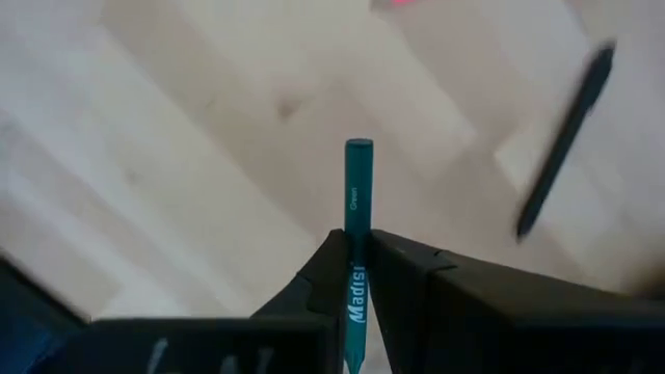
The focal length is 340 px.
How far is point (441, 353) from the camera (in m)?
0.06
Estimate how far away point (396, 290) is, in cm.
8.3
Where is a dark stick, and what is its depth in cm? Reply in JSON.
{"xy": [566, 140], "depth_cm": 23.7}
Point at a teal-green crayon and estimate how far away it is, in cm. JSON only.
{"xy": [358, 197], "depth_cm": 10.2}
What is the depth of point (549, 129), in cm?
23.8
